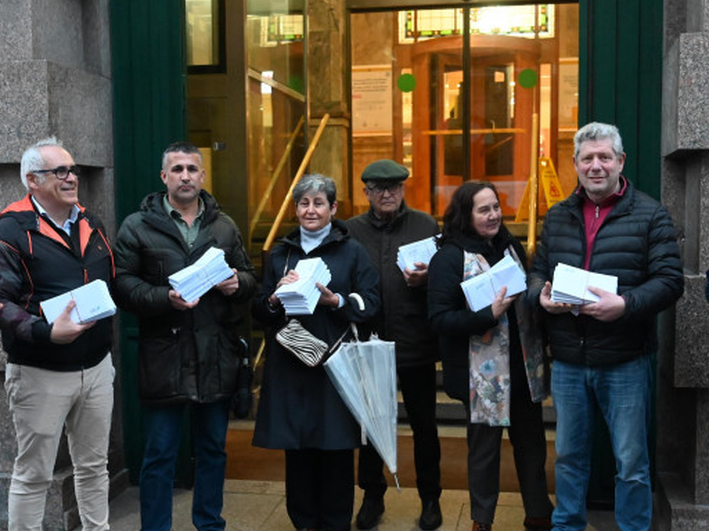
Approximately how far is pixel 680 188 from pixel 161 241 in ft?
8.91

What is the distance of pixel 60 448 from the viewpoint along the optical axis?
18.5 feet

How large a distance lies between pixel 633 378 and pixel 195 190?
2281mm

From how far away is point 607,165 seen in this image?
177 inches

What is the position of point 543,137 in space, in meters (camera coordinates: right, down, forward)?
(2.73, -1.84, 14.25)

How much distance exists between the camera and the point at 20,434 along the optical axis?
178 inches

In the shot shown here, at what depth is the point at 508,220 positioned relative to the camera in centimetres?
1260

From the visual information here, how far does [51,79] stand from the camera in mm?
5440

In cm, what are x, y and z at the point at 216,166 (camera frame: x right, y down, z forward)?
(-130, -93, 934)

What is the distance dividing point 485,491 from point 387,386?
2.67 feet

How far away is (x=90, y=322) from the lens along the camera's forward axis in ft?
14.1

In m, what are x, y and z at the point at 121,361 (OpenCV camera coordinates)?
(-1.44, 0.59, 6.09)

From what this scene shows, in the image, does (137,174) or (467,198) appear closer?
(467,198)

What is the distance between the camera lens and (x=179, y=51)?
19.8 ft

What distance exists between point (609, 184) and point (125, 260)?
2.32 m

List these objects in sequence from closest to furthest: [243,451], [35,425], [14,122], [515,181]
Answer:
[35,425] → [14,122] → [243,451] → [515,181]

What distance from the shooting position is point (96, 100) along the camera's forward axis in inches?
234

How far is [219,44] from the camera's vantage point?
942 cm

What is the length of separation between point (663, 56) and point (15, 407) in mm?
3758

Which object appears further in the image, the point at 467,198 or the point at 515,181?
the point at 515,181

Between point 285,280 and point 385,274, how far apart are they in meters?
0.81

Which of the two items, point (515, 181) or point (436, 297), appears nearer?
point (436, 297)

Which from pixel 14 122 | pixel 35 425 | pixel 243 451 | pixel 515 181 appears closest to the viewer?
pixel 35 425
